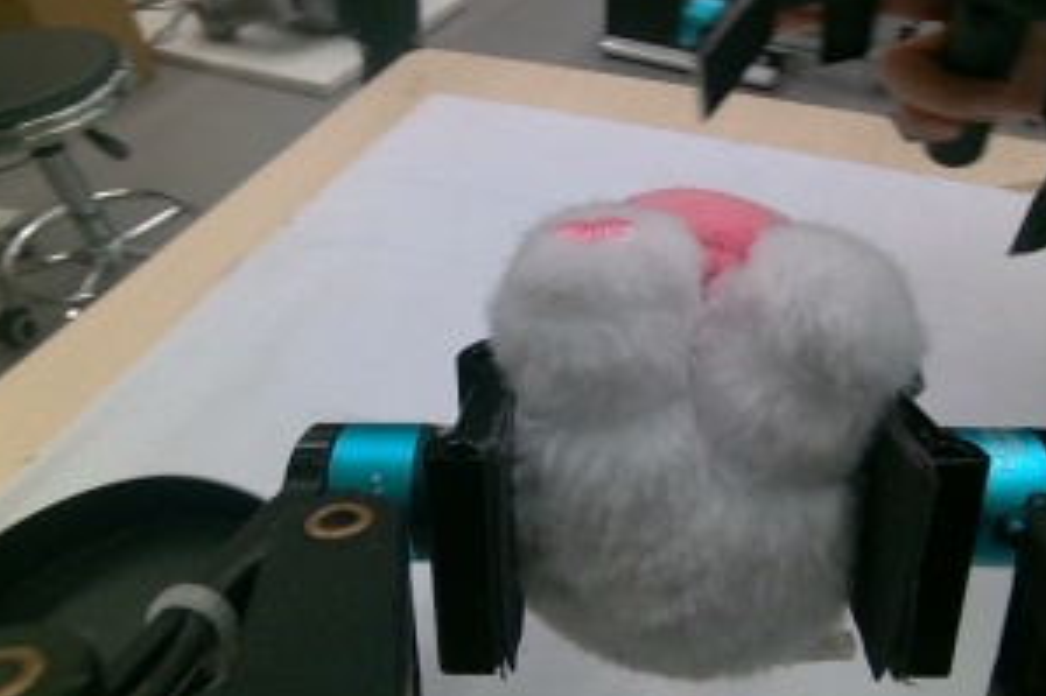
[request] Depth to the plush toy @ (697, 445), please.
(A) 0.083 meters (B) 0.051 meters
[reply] A
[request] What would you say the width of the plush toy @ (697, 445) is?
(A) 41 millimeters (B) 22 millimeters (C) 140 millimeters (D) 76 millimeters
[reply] A
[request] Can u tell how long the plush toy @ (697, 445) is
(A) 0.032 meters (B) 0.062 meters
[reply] B
